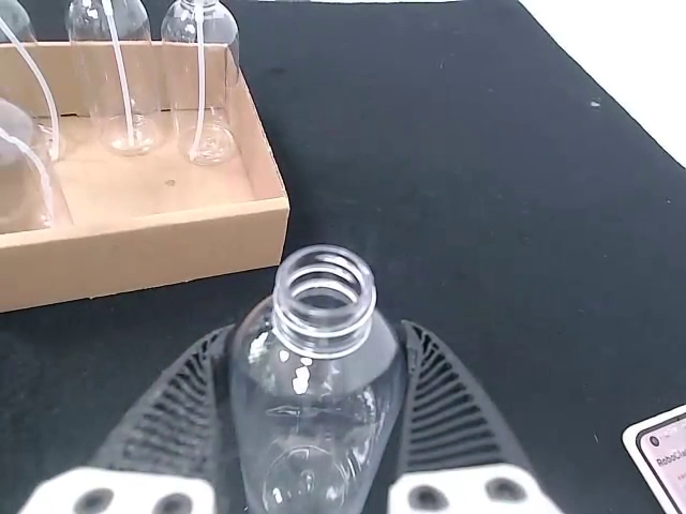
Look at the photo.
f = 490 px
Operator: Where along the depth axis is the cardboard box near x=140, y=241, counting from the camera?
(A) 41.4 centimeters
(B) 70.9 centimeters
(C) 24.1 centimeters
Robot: C
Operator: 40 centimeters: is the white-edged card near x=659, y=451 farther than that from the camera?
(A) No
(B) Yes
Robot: A
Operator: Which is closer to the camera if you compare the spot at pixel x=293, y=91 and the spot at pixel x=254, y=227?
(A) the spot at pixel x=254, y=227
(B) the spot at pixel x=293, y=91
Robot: A
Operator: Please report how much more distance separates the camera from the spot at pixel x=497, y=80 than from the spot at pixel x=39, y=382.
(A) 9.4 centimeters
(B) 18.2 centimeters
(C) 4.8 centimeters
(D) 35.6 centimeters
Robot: B
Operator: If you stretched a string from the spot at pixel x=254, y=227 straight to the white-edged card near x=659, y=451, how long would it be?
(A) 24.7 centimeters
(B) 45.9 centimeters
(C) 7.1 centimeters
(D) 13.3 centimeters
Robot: A
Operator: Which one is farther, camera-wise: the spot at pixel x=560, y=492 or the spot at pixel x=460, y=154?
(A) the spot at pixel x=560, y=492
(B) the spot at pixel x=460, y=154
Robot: B
